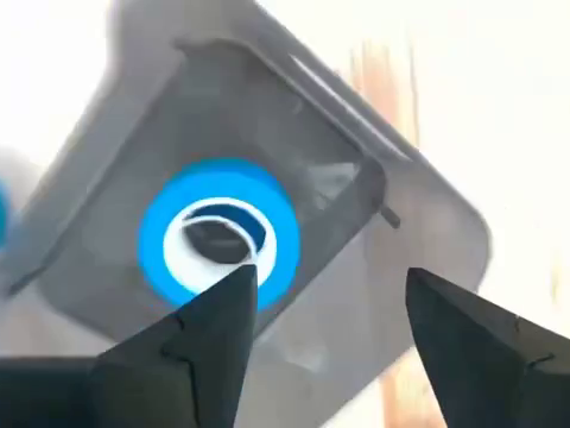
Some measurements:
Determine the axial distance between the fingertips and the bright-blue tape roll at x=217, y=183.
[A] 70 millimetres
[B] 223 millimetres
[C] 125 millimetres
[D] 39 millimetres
D
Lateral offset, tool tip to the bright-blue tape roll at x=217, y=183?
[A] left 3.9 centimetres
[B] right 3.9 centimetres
A
